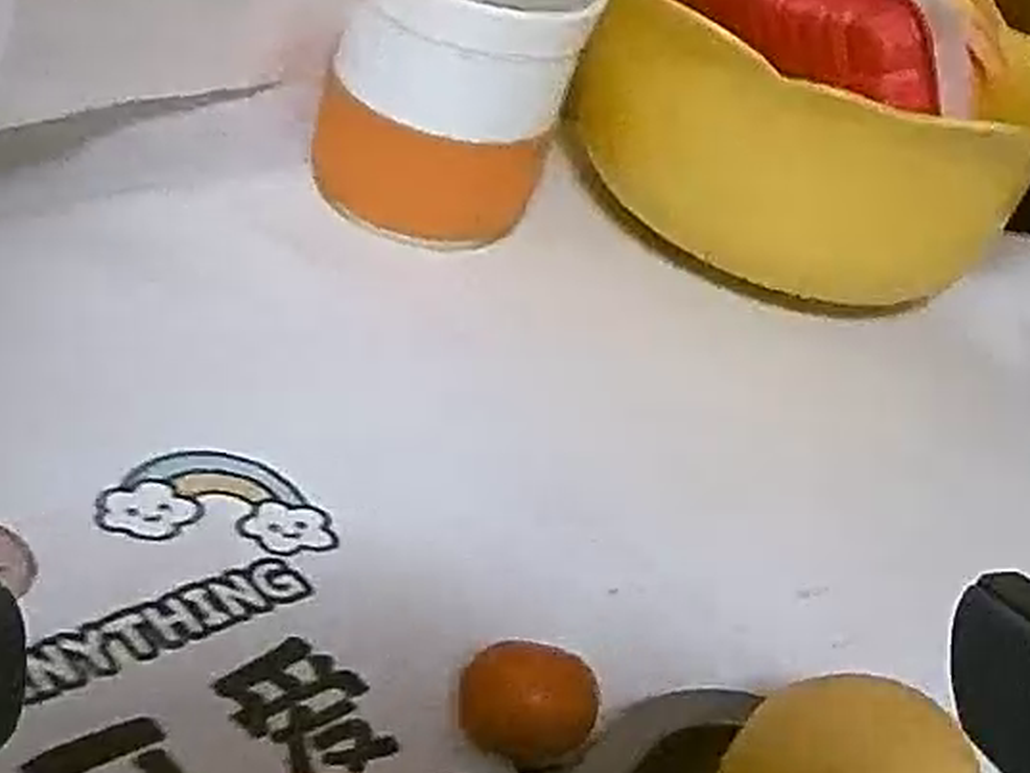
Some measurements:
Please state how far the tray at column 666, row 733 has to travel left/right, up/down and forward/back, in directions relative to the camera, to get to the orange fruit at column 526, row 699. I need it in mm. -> 30 millimeters left; 12 millimeters up; 10 millimeters back
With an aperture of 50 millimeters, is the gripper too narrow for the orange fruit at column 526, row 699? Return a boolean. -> false
